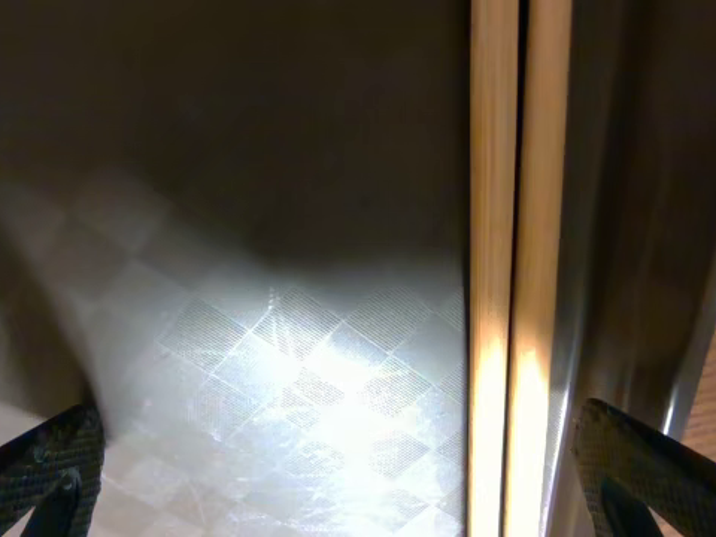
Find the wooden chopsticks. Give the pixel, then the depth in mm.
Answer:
[509, 224], 90 mm

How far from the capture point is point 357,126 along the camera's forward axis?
0.265ft

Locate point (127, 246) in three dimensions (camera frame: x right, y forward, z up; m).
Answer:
(-0.041, 0.084, 0.004)

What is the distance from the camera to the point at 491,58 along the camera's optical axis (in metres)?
0.078

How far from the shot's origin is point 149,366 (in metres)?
0.094

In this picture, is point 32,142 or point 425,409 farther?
point 425,409

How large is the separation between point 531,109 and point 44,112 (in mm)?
79

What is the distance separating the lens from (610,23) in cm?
8.0

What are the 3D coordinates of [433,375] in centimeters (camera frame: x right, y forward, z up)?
(1.6, 10.3, -2.2)

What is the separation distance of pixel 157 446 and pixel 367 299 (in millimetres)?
56

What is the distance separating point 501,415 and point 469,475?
0.76 inches

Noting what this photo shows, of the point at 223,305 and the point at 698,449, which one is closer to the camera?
the point at 223,305

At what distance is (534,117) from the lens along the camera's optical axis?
83mm

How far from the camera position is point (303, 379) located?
100 millimetres

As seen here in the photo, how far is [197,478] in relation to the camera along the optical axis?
10.7cm

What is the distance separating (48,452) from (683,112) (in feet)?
0.395

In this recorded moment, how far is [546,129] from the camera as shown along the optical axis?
8.4cm

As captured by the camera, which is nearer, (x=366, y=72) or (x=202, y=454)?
(x=366, y=72)
